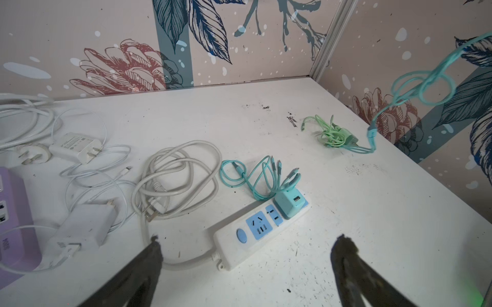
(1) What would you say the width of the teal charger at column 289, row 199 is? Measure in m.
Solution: 0.045
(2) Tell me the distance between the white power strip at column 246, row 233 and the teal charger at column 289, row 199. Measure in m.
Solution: 0.083
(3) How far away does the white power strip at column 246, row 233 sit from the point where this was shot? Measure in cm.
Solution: 26.8
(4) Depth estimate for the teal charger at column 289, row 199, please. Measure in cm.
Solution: 26.9
